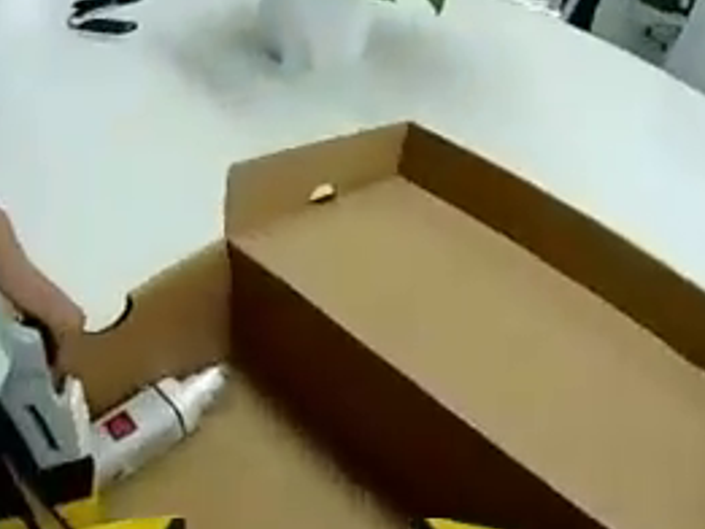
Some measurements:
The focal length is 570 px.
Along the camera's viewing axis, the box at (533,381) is 0.248 m out.
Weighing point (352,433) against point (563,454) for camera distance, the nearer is point (563,454).
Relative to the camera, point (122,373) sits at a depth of 0.274 m.
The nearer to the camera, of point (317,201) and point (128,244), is point (317,201).
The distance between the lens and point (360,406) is 0.275 m.
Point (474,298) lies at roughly 0.293 m from the camera.
